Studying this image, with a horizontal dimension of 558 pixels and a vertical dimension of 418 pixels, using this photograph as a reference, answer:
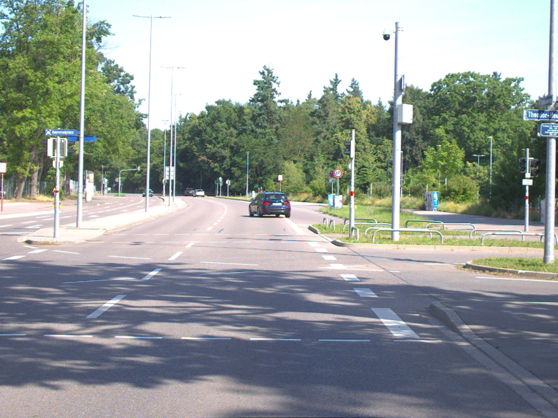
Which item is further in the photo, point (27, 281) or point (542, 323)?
point (27, 281)

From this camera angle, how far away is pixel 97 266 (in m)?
23.0

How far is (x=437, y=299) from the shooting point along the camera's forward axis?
1680 centimetres

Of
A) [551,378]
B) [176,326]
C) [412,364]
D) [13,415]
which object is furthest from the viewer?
[176,326]

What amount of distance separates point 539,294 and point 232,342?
7906 millimetres

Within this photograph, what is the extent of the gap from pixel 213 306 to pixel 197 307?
20 centimetres

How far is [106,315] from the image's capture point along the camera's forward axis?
14.1 metres

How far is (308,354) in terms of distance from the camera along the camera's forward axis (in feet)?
36.4

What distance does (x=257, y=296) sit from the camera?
16941mm

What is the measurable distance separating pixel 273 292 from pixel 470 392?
8802mm

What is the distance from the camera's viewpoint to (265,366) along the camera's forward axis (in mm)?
10272

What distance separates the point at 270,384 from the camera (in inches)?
368

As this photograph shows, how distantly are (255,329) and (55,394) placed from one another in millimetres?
4475

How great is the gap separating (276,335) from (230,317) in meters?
1.53

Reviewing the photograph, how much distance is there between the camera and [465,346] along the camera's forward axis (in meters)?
11.8

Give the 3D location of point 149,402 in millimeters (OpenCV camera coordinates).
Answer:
(-923, 1368, 8510)

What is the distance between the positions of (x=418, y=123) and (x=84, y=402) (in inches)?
1002

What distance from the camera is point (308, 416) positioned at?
7.96 metres

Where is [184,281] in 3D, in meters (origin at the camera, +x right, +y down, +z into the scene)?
(-1.53, 1.18, 19.36)

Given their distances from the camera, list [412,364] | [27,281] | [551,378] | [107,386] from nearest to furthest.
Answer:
[107,386] < [551,378] < [412,364] < [27,281]

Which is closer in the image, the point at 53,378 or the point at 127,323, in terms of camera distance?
the point at 53,378

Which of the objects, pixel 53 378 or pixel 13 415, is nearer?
pixel 13 415

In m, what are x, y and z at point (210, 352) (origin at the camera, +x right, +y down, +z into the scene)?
(-0.63, 1.32, 11.05)
